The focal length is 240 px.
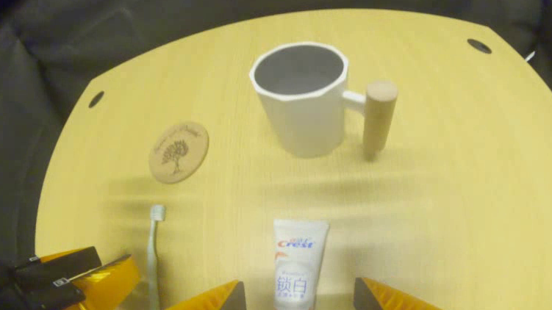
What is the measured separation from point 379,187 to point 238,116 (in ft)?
0.664

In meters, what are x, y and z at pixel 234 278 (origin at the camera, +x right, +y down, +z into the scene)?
(-0.046, 0.143, 0.212)

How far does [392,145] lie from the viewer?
0.254 metres

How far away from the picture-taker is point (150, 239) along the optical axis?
9.75 inches

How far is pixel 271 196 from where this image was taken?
0.815 ft

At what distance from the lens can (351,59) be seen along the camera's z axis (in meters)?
0.334

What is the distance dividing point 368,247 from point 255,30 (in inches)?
18.43

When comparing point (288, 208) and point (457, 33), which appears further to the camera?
point (457, 33)

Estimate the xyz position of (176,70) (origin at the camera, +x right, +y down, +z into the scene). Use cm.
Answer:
(-19.2, -18.9, 39.7)

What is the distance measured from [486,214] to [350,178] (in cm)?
18.1

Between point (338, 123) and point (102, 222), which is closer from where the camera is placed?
point (338, 123)

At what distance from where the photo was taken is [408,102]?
10.95 inches

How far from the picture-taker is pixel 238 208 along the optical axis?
0.249 m

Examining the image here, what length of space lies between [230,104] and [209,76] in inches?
3.72

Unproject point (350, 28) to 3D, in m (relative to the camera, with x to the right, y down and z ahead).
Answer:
(0.135, -0.289, 0.385)

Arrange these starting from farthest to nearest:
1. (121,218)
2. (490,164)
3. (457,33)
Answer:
(457,33), (121,218), (490,164)

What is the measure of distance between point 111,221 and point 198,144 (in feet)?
0.621

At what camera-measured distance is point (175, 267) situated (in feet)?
0.749

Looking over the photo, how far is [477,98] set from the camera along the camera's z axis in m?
0.260

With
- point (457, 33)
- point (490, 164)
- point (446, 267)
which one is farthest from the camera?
point (457, 33)

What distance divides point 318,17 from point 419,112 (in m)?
0.324

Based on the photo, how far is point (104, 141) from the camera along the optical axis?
0.356m
